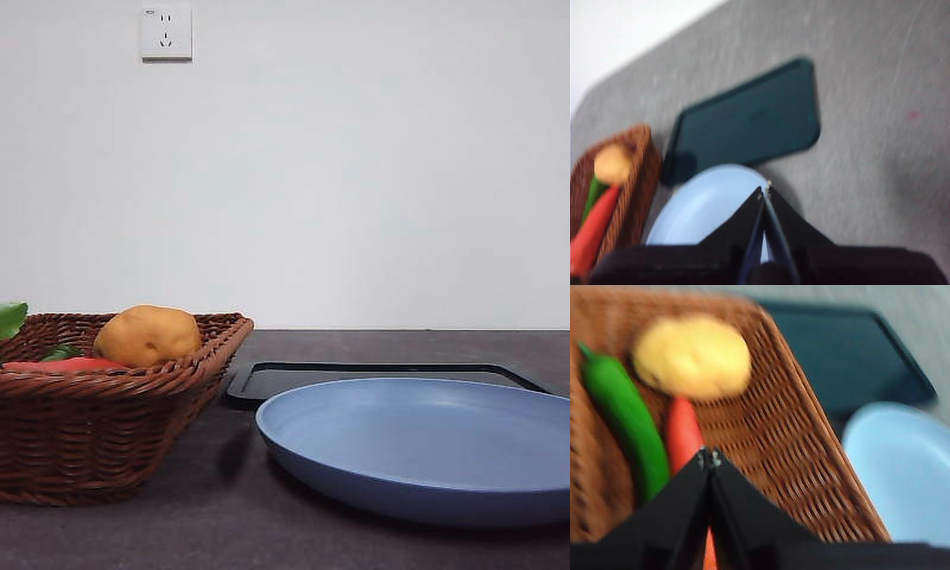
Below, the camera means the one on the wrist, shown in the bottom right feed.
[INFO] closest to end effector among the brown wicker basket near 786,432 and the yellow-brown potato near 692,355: the yellow-brown potato
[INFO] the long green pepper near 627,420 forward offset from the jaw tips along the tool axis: 6 inches
